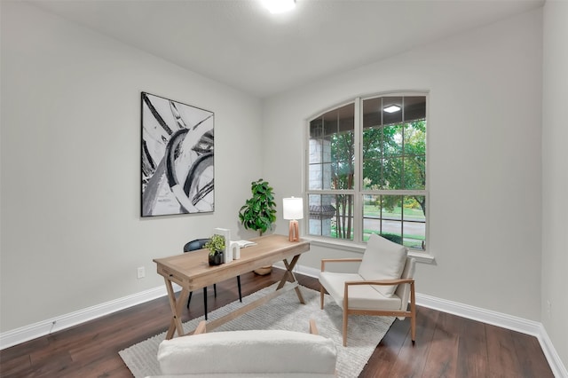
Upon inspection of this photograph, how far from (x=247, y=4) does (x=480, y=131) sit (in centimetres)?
261

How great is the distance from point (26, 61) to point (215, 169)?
2192 millimetres

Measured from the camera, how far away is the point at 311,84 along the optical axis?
13.1 feet

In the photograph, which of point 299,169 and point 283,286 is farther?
point 299,169

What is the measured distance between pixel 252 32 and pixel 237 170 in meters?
2.08

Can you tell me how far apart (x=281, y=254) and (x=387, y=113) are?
226cm

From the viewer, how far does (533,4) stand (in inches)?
91.0

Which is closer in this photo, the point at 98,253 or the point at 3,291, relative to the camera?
the point at 3,291

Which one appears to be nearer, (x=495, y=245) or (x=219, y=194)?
(x=495, y=245)

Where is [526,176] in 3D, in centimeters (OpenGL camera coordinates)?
(229, 12, -242)

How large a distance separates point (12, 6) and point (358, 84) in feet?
11.8

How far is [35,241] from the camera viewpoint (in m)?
2.34

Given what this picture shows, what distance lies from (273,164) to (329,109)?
1.31m

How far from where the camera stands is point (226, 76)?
3756 millimetres

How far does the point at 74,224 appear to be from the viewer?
2561 mm

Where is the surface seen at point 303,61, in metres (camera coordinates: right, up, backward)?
(0.25, 1.65, -3.33)

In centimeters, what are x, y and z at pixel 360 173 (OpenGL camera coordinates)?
(105, 21, -352)

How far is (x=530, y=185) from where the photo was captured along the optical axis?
2404mm

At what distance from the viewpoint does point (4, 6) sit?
2189 mm

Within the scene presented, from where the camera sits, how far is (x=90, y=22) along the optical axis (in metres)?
2.55

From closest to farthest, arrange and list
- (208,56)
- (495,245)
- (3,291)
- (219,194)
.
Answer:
1. (3,291)
2. (495,245)
3. (208,56)
4. (219,194)

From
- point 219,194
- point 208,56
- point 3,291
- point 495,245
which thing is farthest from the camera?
point 219,194

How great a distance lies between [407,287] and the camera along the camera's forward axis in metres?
2.25
